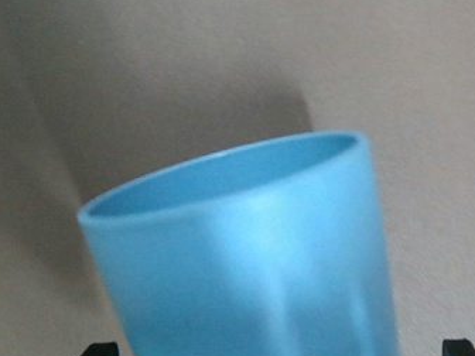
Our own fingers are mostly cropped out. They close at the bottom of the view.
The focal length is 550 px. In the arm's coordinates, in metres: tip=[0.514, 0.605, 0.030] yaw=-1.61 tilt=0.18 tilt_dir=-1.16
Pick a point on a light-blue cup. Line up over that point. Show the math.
Light-blue cup: pixel (241, 256)
Going straight down, the gripper lands at: (282, 351)
Offset right in the picture ≈ -0.014 m
Offset up in the picture ≈ 0.039 m
Picture right, in the arm's axes = (cos(yaw), sin(yaw)) = (cos(-1.61), sin(-1.61)) = (-0.039, -0.999)
Picture up, in the arm's axes = (-sin(yaw), cos(yaw)) = (0.999, -0.039)
Move = offset right × picture right + offset up × picture up = -0.014 × (-0.039, -0.999) + 0.039 × (0.999, -0.039) = (0.040, 0.012) m
Goal = tip + move = (0.514, 0.605) + (0.040, 0.012) = (0.554, 0.617) m
Length of the move = √(0.040² + 0.012²) = 0.042 m
Lined up to begin with (within 0.02 m)? 0.042 ≥ 0.02, so no
